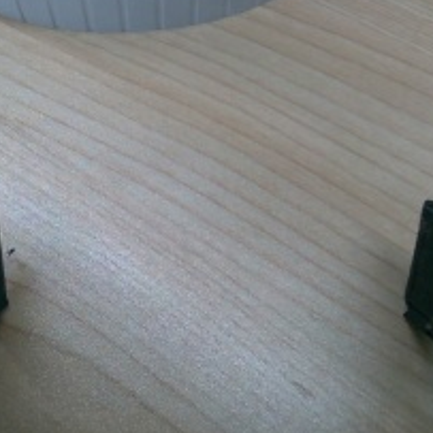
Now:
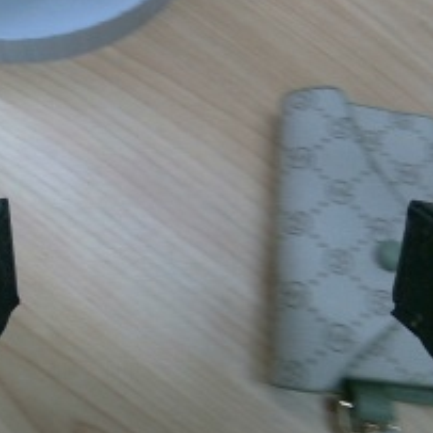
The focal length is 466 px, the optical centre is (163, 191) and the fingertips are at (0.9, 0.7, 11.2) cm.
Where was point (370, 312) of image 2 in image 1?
out of view
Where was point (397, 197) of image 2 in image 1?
out of view
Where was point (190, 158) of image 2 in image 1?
[418, 147]
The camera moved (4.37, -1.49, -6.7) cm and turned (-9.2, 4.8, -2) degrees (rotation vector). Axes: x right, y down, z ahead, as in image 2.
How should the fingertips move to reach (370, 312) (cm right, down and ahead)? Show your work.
Match in image 1: out of view, so can't triangulate
Depth: about 14.5 cm
Right of the camera = (x - centre x) * depth / focal length = (370 - 163) * 14.5 / 466 = 6.4 cm
Down from the camera = (y - centre y) * depth / focal length = (312 - 191) * 14.5 / 466 = 3.8 cm
Offset = (right, down, depth) - fingertips = (6.4, 3.8, 14.5) - (0.9, 0.7, 11.2) = (5.5, 3.1, 3.3) cm
If I closed now, would that point be between the fingertips? no
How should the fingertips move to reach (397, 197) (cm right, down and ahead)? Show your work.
Match in image 1: out of view, so can't triangulate
Depth: about 16.0 cm
Right of the camera = (x - centre x) * depth / focal length = (397 - 163) * 16.0 / 466 = 8.0 cm
Down from the camera = (y - centre y) * depth / focal length = (197 - 191) * 16.0 / 466 = 0.2 cm
Offset = (right, down, depth) - fingertips = (8.0, 0.2, 16.0) - (0.9, 0.7, 11.2) = (7.1, -0.5, 4.8) cm
If I closed now, would that point be between the fingertips? no
